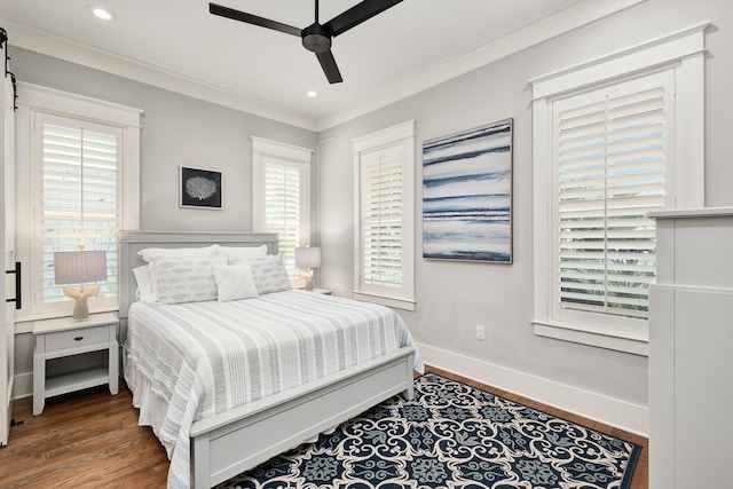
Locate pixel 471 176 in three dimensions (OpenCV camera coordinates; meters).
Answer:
(0.93, -0.60, 3.12)

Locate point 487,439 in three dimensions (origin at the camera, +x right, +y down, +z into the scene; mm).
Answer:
(761, 1227, 2209)

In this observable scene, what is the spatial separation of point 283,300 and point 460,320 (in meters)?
1.63

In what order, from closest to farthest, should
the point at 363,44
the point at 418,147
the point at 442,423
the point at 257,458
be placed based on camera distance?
the point at 257,458 < the point at 442,423 < the point at 363,44 < the point at 418,147

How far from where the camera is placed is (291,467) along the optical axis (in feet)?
6.39

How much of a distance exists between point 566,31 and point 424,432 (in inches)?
117

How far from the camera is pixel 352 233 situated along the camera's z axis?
435 cm

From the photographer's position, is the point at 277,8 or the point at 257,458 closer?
the point at 257,458

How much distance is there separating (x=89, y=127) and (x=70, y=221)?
0.83 m

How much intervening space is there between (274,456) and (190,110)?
3.39 m

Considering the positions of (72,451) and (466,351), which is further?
(466,351)

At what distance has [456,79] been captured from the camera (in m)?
3.24

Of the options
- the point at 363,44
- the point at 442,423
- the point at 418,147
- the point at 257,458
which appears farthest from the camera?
the point at 418,147

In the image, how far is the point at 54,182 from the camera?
287cm

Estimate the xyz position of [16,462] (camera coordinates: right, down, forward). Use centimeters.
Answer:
(-196, 122, 197)

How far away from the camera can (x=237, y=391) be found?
1.80 meters

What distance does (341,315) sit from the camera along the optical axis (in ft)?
8.07

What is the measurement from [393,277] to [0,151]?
316 cm

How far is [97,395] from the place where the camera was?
281cm

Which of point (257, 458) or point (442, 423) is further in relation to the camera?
point (442, 423)

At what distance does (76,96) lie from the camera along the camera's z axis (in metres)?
2.97

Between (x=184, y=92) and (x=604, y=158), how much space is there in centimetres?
383

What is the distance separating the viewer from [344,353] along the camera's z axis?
2.31m
